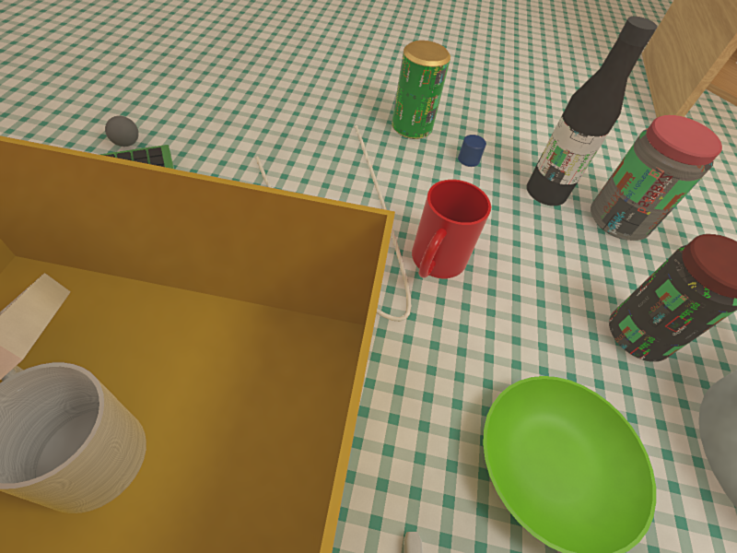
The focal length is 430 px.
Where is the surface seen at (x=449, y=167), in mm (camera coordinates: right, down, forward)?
(119, -161, 642)

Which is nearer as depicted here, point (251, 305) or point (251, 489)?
point (251, 489)

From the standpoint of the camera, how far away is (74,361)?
0.41 m

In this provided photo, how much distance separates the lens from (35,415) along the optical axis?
33.8 cm

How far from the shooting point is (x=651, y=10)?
3.587 feet

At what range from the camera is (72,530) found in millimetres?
331

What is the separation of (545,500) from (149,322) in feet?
1.34

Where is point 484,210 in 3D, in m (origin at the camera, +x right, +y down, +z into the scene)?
(0.127, -0.072, 0.476)

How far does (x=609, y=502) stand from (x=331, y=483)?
0.24 metres

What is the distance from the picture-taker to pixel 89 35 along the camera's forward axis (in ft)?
2.50

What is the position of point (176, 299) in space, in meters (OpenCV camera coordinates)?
(-0.204, 0.024, 0.460)

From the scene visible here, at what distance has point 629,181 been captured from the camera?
53.1cm

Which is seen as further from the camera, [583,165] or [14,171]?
[583,165]

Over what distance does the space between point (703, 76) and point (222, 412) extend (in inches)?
32.32

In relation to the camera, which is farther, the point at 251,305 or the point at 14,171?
the point at 251,305

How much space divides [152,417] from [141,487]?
5.7 cm

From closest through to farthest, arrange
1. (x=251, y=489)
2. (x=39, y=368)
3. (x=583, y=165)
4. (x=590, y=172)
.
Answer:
(x=39, y=368)
(x=251, y=489)
(x=583, y=165)
(x=590, y=172)

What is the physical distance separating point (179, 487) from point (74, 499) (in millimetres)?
73

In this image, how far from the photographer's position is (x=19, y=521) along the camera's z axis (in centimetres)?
33.2

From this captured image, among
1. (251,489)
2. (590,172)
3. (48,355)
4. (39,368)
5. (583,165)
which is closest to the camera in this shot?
(39,368)

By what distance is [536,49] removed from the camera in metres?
0.90

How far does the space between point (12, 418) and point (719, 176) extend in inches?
37.18

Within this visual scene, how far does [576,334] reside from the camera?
488mm
